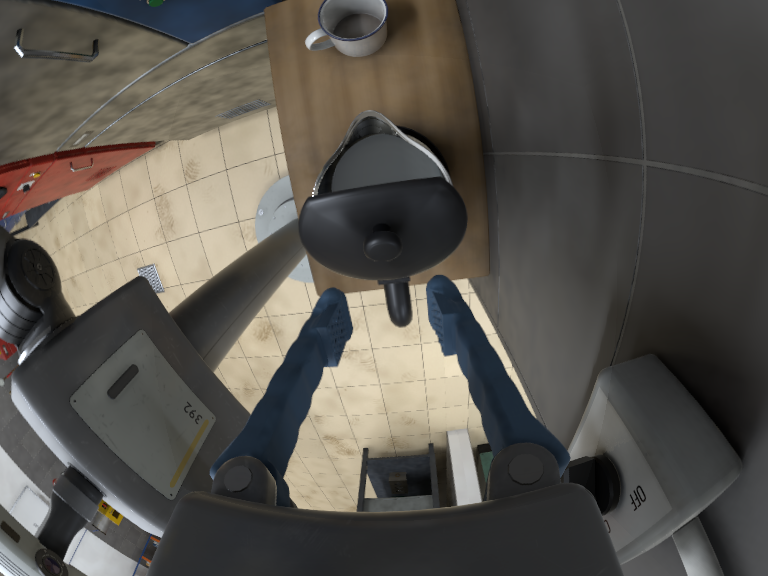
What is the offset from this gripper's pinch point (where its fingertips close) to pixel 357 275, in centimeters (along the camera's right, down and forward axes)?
(-2.4, -2.2, 6.1)

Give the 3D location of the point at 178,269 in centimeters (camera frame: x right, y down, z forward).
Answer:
(-123.3, -11.1, 148.5)

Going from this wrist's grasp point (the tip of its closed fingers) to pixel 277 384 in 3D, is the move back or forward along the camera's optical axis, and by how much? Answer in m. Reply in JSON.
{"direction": "back", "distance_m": 0.070}

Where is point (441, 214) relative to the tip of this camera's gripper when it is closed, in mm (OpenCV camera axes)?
(34, -58, 5)

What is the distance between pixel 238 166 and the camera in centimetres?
124.3

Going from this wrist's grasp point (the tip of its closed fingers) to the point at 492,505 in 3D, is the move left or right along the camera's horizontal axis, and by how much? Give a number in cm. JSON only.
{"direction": "right", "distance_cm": 1.9}

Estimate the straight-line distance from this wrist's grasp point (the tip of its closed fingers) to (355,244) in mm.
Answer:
52

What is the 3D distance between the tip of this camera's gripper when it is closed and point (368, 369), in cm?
161.1

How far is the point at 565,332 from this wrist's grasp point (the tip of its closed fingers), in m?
0.173

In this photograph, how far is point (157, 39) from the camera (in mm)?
273

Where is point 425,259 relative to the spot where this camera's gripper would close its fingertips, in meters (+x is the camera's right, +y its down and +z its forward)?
(0.029, -0.033, 0.045)

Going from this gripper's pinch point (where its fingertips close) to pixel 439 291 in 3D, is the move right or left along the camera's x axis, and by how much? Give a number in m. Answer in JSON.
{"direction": "right", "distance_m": 0.027}

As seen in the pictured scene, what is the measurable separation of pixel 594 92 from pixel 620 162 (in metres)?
0.050

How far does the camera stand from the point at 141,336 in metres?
0.311

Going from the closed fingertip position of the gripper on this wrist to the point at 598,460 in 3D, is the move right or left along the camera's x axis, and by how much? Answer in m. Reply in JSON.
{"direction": "right", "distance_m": 0.101}

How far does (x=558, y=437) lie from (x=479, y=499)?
1651 mm

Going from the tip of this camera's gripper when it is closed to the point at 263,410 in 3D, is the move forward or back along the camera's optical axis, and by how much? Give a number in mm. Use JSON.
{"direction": "back", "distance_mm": 83}

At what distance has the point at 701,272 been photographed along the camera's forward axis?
0.258 feet

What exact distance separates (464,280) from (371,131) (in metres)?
1.299

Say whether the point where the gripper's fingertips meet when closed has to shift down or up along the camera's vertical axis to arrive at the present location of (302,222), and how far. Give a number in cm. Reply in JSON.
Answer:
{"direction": "up", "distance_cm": 5.4}
